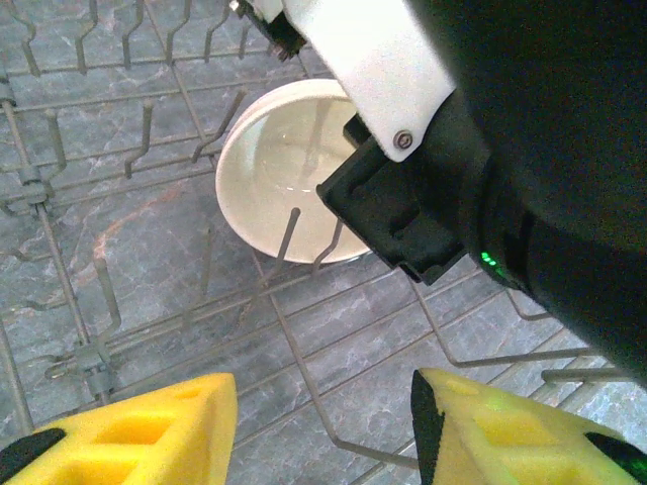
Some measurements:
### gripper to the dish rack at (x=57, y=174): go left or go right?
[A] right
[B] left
B

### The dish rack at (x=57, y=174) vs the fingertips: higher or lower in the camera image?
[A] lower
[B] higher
B

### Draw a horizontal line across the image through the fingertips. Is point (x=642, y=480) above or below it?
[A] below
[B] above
A

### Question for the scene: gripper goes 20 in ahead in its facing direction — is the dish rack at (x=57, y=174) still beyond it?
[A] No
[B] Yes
A

